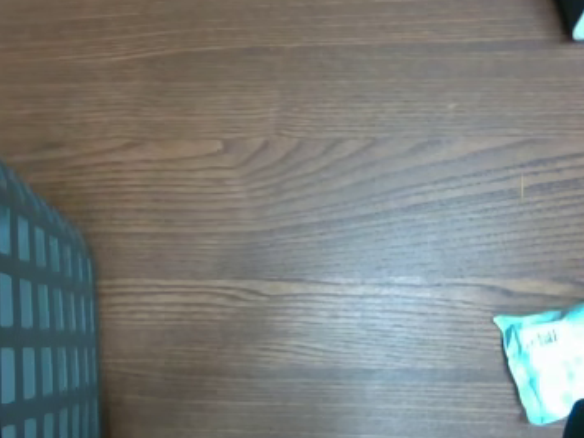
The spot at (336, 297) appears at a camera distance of 43.7cm.
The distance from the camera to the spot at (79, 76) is 49.0cm.
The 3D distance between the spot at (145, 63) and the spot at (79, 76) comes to 6.2cm.
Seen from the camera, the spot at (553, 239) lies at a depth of 44.3cm.
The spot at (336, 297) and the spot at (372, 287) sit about 3.1cm from each other.
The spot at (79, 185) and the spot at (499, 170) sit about 36.2cm from each other.
